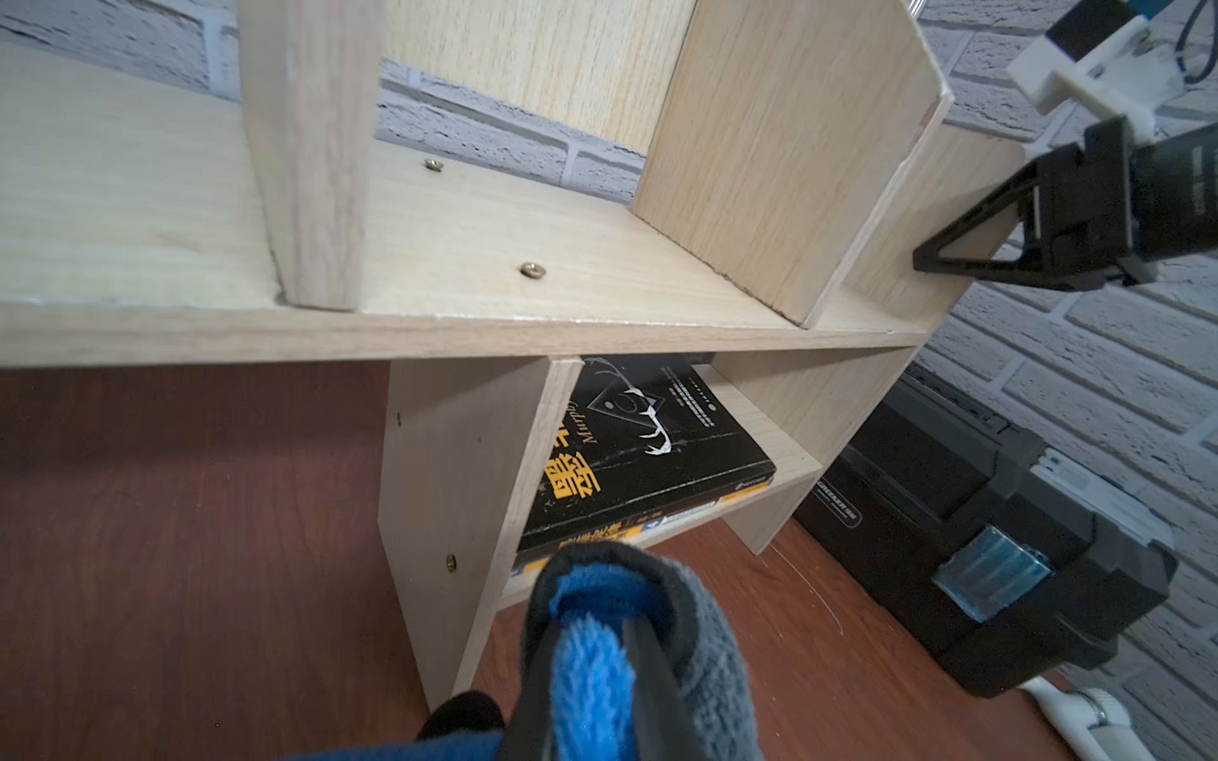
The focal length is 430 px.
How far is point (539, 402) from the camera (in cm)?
12.8
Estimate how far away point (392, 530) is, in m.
0.272
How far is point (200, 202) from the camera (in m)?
0.100
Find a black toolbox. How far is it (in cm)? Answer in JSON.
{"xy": [988, 540], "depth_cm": 34.9}
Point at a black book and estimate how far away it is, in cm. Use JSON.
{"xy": [634, 448], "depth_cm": 25.1}
